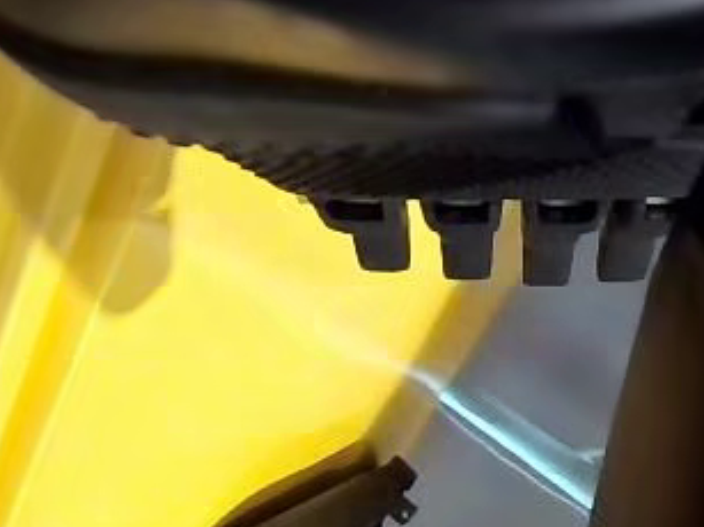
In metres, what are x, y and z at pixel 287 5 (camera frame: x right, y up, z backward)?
(-0.004, 0.017, -0.050)

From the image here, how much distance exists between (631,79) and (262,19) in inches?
1.03

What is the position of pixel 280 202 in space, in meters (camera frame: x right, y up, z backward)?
(-0.016, 0.014, -0.174)

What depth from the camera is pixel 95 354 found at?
15.7 centimetres

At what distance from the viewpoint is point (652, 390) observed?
0.06 meters

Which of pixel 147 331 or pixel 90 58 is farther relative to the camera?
pixel 147 331

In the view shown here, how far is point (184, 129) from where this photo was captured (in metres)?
0.07

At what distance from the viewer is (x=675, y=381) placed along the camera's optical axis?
0.05 m

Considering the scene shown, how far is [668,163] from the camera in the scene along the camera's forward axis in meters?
0.06

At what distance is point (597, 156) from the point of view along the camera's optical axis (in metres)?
0.06

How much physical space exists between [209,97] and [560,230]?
7.3 centimetres

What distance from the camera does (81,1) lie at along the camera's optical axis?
0.187ft

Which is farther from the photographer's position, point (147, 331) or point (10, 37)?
point (147, 331)

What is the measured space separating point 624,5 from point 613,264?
0.284 ft

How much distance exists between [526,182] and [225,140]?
3.0 cm

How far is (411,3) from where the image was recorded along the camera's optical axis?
48 mm

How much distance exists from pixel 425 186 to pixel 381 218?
1.72 inches

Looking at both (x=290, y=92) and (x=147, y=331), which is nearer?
(x=290, y=92)

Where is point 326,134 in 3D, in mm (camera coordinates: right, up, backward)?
(-2, 11, -65)

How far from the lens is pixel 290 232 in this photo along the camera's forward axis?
0.615 ft
